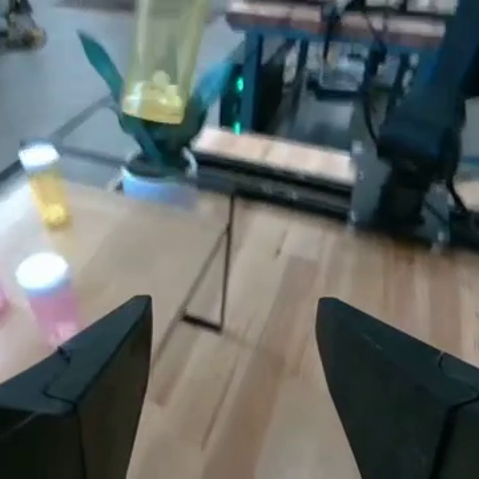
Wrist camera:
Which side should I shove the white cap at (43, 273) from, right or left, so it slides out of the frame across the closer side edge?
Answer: Right
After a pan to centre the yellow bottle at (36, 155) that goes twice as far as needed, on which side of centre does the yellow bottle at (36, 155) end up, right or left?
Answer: Right
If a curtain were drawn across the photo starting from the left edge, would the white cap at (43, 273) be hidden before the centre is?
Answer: Yes
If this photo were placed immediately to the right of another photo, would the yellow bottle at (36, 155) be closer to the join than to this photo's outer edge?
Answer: Yes
